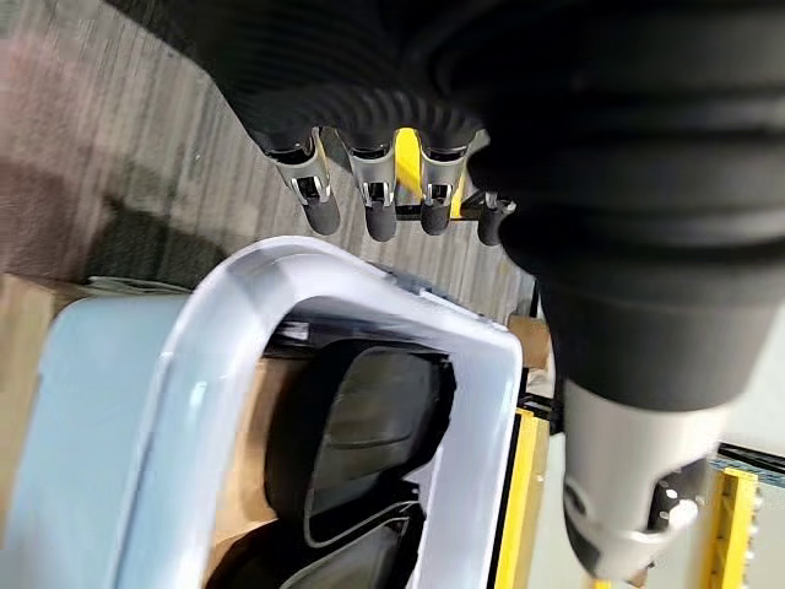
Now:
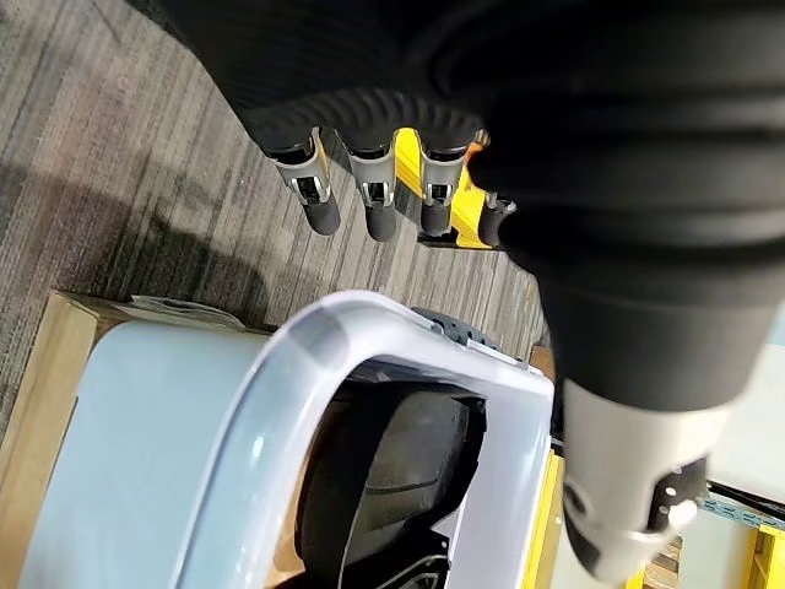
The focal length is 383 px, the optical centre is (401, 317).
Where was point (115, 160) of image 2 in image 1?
[60, 136]
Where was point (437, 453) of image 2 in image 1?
[406, 410]
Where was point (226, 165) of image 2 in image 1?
[179, 138]
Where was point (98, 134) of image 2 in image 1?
[40, 110]
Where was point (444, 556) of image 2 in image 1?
[416, 502]
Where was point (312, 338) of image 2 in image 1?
[248, 278]
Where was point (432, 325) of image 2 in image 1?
[385, 276]
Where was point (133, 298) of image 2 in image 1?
[93, 280]
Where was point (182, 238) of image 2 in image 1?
[138, 217]
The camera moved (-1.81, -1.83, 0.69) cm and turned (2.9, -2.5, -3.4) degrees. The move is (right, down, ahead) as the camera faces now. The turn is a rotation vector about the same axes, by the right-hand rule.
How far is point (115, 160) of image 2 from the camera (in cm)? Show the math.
In image 1: (60, 136)
Lens distortion: small
With the camera's turn undone = (60, 136) rotated by (-2.9, 2.5, 3.4) degrees = (106, 147)
Shift in y = 147 - 160 = -13 px
Pixels from centre = 147 - 317 = -170 px
Depth = (focal length * move down - pixels from centre * move ahead) / shift = (383 * (-1.83) - (-170) * 0.69) / (-13) = (-700.89 - (-117.3)) / (-13) = -583.59 / (-13) = 44.9 cm
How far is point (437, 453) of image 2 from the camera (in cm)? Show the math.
In image 1: (406, 410)
Lens distortion: small
With the camera's turn undone = (406, 410) rotated by (-2.9, 2.5, 3.4) degrees = (417, 432)
Shift in y = 432 - 453 = -21 px
Pixels from centre = 432 - 317 = 115 px
Depth = (focal length * move down - pixels from centre * move ahead) / shift = (383 * (-1.83) - 115 * 0.69) / (-21) = (-700.89 - 79.35) / (-21) = -780.24 / (-21) = 37.2 cm
